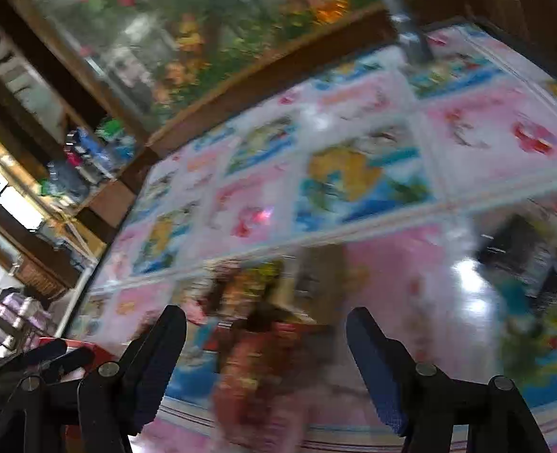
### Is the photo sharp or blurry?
Rather blurry

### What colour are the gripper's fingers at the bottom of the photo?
Black

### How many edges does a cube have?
Twelve

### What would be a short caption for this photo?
Gripper over items on floral fabric

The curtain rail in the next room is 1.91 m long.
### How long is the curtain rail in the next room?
The curtain rail is 1.91 m long.

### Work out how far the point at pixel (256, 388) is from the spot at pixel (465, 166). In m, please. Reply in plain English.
A string stretched from the point at pixel (256, 388) to the spot at pixel (465, 166) would measure 0.215 m.

